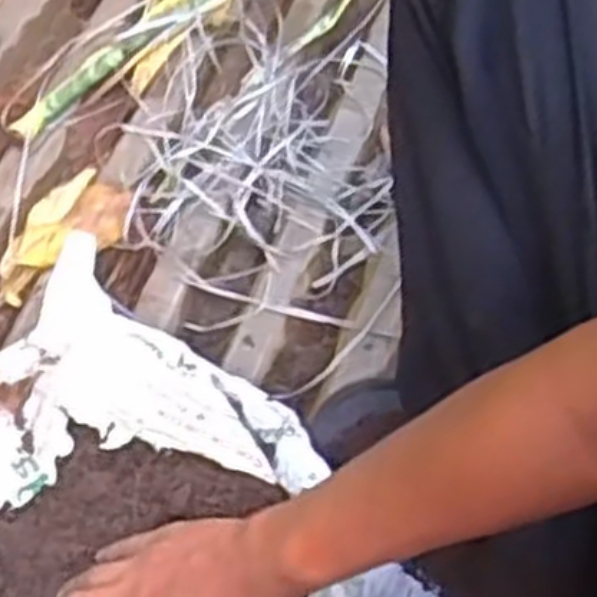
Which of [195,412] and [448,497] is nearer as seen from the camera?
[448,497]

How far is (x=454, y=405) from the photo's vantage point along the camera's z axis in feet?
1.633

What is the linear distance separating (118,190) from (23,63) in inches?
6.81

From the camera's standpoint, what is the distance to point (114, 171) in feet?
2.925

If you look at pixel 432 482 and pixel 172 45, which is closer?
pixel 432 482

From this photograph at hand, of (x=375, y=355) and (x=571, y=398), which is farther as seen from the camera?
(x=375, y=355)

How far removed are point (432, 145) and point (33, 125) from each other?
45.0 cm

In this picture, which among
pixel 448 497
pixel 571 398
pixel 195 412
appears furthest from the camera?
pixel 195 412

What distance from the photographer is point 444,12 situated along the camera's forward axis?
0.550m

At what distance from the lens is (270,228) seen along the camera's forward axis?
2.874 feet

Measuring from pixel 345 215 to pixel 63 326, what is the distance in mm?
244

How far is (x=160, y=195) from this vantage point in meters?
0.881

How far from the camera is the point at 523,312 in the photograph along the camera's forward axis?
58.6 cm

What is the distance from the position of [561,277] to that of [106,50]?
0.506 meters

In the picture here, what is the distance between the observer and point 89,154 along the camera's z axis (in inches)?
35.66

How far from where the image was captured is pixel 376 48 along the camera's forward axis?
0.936 metres

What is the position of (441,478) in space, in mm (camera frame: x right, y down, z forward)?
(68, 84, 501)

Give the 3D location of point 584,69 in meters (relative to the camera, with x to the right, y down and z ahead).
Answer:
(0.152, -0.121, 0.544)

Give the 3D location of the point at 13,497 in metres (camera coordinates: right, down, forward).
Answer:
(-0.191, 0.132, 0.738)

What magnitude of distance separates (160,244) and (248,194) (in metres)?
0.082

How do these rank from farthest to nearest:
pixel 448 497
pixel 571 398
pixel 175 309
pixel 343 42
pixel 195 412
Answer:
pixel 343 42 → pixel 175 309 → pixel 195 412 → pixel 448 497 → pixel 571 398

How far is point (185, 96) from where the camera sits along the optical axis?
0.896 meters

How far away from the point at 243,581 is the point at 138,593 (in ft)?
0.275
